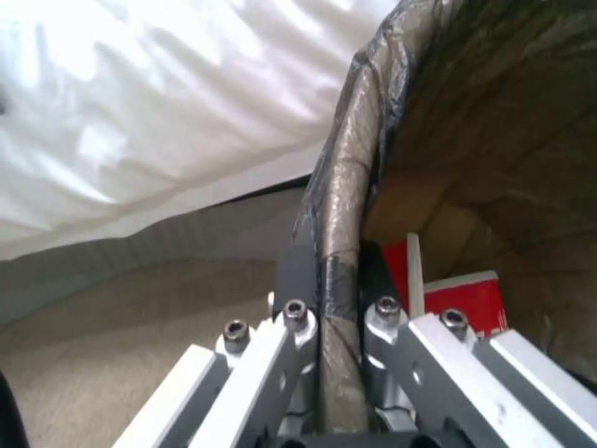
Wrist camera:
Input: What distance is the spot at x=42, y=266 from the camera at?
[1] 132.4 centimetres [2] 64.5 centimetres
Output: [2]
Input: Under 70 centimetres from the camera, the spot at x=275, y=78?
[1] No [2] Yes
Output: [2]
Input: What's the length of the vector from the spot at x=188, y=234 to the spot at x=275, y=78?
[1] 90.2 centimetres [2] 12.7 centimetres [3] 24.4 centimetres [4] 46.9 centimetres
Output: [4]
